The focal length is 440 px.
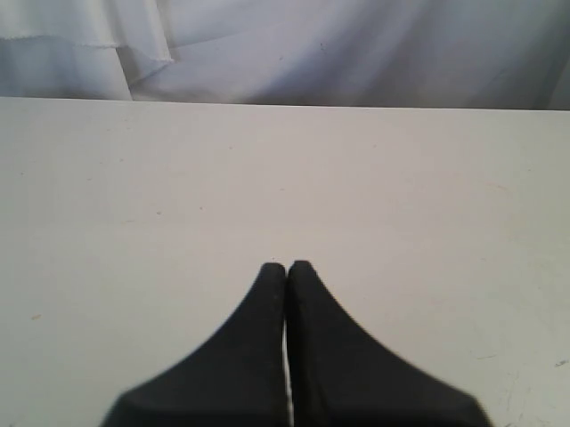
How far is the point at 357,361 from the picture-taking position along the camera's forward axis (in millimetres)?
69

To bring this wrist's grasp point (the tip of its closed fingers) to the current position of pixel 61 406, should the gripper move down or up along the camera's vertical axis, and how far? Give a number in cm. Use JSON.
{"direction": "down", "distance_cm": 10.3}

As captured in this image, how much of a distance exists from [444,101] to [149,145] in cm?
55.3

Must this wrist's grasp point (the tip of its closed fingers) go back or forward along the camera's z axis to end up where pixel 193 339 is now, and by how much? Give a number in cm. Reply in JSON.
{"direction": "forward", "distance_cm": 20.2}

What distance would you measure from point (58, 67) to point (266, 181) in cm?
53.2

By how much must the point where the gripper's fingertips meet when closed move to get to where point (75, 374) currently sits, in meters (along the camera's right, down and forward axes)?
(-0.143, 0.090, 0.180)

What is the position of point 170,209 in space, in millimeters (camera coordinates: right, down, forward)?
(-118, 16, 458)

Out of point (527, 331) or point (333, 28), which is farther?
point (333, 28)

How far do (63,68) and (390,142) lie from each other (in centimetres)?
60.0

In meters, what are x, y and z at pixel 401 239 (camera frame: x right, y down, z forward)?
(0.111, 0.043, 0.413)

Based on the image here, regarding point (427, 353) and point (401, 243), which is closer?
point (427, 353)

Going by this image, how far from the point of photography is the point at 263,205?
461 millimetres

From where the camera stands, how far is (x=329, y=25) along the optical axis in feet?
2.51

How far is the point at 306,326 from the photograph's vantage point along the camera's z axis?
82 millimetres

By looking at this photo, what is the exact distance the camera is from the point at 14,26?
74.2cm

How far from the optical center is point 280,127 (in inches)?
24.45

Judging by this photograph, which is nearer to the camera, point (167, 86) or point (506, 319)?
point (506, 319)

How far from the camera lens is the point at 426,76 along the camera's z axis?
0.81 metres

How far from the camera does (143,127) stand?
62.5cm

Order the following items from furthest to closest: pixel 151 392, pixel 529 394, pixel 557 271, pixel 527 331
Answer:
pixel 557 271
pixel 527 331
pixel 529 394
pixel 151 392

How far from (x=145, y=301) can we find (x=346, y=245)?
181 millimetres

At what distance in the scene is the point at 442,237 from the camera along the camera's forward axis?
0.41 meters

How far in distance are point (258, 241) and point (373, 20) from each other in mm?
516

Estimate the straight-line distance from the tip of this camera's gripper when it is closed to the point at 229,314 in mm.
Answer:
233

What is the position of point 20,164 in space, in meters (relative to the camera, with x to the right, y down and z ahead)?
(-0.320, -0.036, 0.540)

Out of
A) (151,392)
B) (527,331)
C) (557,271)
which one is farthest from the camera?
(557,271)

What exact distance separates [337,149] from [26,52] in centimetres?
59.6
